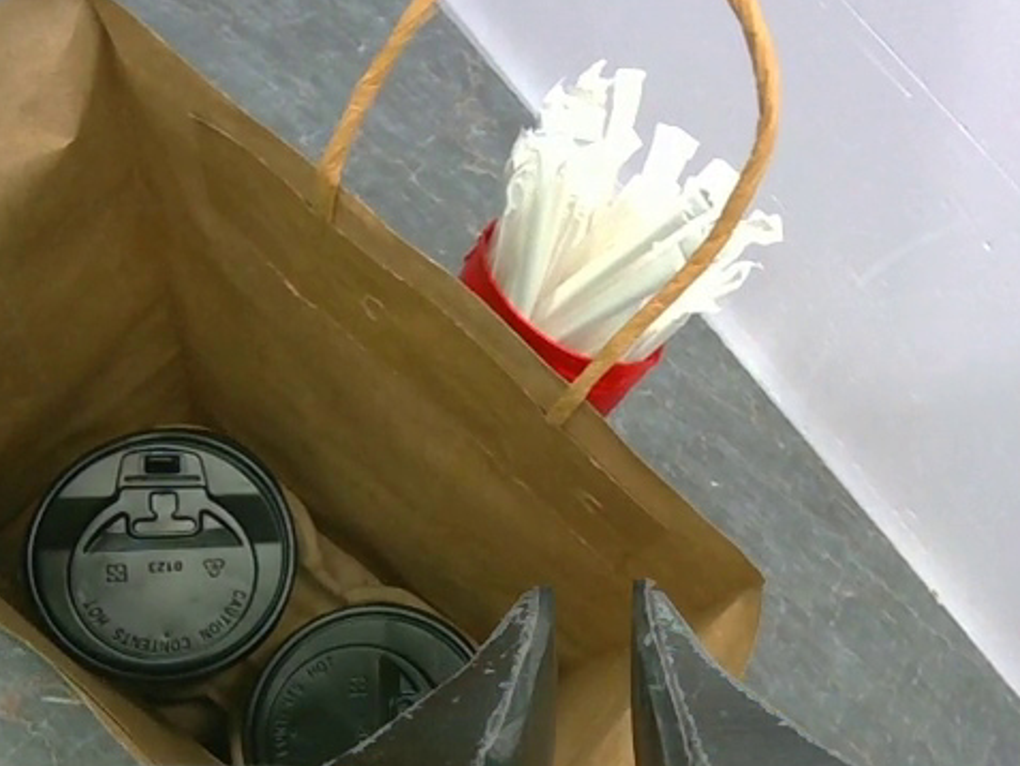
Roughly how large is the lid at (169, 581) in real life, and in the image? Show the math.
Real span ≈ 9.3 cm
Opposite edges: (122, 439), (201, 676)
Span in pixels = √((201 - 122)² + (676 - 439)²) = 250 px
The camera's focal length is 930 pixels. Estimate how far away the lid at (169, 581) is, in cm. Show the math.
Distance = focal length × real span / span in pixels = 930 × 9.3 / 250 = 34.6 cm
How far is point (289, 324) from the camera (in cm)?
28.2
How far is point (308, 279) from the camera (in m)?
0.26
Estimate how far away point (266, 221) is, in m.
0.24
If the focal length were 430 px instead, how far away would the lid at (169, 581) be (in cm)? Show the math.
Distance = focal length × real span / span in pixels = 430 × 9.3 / 250 = 16.0 cm
